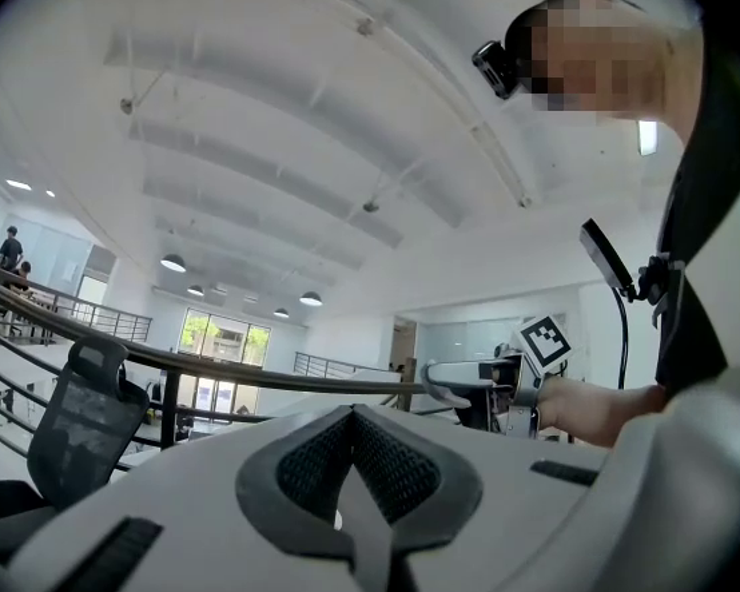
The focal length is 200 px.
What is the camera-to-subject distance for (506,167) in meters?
2.056

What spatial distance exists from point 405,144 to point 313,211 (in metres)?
2.294

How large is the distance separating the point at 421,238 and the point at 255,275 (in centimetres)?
567.7

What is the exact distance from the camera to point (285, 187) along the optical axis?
3212mm

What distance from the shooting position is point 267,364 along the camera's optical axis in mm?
6716

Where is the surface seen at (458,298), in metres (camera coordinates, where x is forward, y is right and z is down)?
(3.323, 1.509, 0.039)

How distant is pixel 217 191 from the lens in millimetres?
3340

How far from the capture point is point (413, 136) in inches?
88.31

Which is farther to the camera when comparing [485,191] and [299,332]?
[299,332]

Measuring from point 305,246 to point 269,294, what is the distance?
11.156ft

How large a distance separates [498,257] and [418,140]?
2077 millimetres

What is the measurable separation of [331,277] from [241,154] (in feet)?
14.560

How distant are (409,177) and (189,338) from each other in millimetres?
8174

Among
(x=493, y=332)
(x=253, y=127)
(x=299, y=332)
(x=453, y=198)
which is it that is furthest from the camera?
(x=299, y=332)

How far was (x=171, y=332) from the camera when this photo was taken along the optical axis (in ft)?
17.137

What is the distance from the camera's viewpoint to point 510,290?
8.876 ft

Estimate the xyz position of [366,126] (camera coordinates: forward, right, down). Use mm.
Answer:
(2167, -6, -2161)

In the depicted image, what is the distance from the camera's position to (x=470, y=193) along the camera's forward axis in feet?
9.654

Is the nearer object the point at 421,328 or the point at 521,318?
the point at 521,318

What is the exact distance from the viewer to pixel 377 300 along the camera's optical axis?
4.859 m

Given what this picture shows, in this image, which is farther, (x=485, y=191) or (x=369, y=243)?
(x=369, y=243)

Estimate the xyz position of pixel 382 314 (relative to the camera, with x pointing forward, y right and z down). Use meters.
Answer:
(4.792, 0.304, 0.445)

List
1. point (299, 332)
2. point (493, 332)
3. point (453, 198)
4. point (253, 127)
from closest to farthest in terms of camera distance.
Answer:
point (253, 127), point (453, 198), point (493, 332), point (299, 332)
